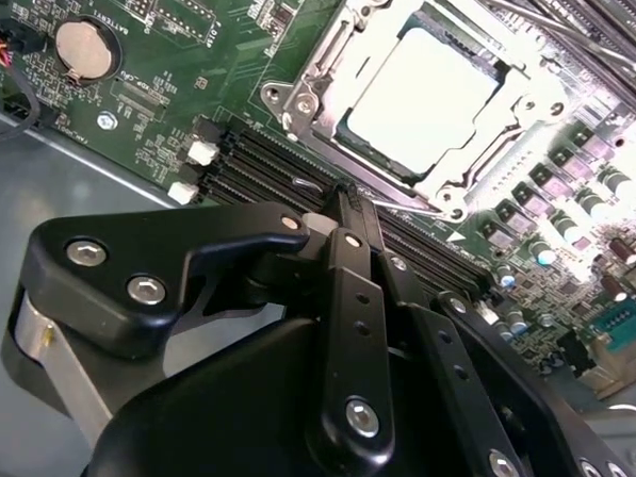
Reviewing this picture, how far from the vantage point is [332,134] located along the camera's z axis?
16.6cm

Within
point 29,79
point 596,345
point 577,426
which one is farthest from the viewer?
point 596,345

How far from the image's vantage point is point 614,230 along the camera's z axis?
0.192m

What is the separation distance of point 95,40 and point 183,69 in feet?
0.104

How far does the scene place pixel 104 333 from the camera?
0.228ft

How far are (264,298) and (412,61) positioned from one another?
0.099 m

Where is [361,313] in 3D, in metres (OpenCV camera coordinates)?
(0.009, 0.016, 0.090)

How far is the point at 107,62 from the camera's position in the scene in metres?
0.156

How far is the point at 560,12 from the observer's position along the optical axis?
0.144 m

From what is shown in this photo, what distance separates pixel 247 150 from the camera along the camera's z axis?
17.6cm

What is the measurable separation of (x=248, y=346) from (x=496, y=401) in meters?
0.063

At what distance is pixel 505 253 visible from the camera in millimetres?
201

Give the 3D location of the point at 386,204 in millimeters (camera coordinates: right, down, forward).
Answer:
(30, -15, 189)

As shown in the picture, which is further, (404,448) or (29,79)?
(29,79)

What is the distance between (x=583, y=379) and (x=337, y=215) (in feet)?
0.531

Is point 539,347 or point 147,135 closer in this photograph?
point 147,135

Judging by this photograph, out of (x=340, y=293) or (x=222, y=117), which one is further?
(x=222, y=117)

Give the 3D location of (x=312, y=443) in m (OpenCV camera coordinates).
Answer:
(-0.001, 0.031, 0.063)

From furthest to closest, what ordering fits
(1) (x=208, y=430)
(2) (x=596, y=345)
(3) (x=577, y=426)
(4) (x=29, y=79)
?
(2) (x=596, y=345)
(4) (x=29, y=79)
(3) (x=577, y=426)
(1) (x=208, y=430)

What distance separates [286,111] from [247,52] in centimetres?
2.5

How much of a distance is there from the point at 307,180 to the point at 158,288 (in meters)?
0.115

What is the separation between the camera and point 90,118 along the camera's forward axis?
0.174 meters

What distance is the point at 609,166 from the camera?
17.5 cm
